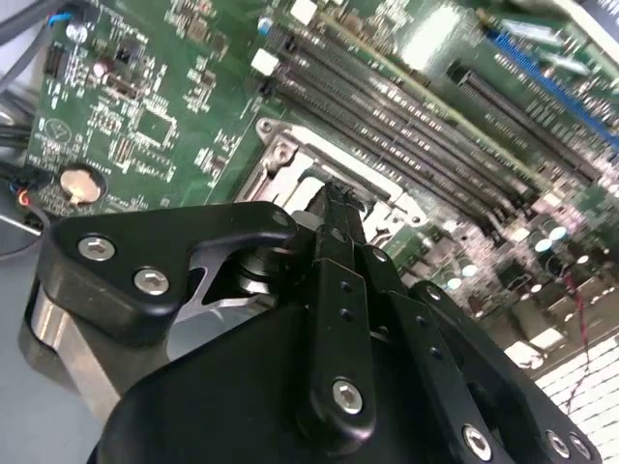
The socket at x=291, y=159 has a depth from the camera of 7.3 in.
Seen from the camera, the spot at x=477, y=328 lies at a depth of 4.2 in.
In this image, the depth of the spot at x=269, y=232 is roughly 4.0 in.
The spot at x=563, y=279 lies at roughly 8.2 in from the camera.
Looking through the camera, the spot at x=371, y=47 is about 6.3 in away.
Along the camera's viewing axis, the spot at x=489, y=175 is 7.5 in out.
Comparing the spot at x=555, y=328 with the spot at x=118, y=389, the object at greater depth is the spot at x=555, y=328.
